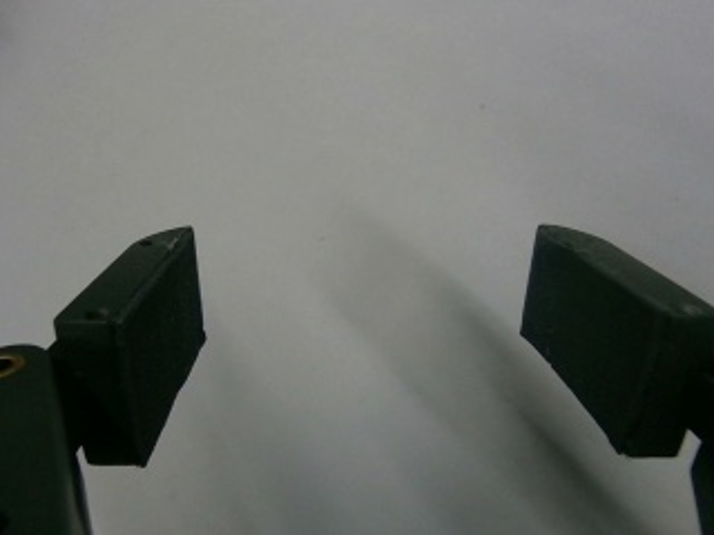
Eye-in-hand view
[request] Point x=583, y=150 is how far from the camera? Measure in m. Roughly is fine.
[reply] I'd say 0.15 m.
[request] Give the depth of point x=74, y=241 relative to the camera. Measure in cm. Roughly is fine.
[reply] Somewhere near 18 cm.
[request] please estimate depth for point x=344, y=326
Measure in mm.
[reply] It's 141 mm away.
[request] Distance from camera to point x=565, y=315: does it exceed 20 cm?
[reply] No.
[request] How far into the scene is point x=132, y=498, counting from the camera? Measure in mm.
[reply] Maybe 136 mm.
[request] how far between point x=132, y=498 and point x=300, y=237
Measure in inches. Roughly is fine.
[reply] That's roughly 4 in.
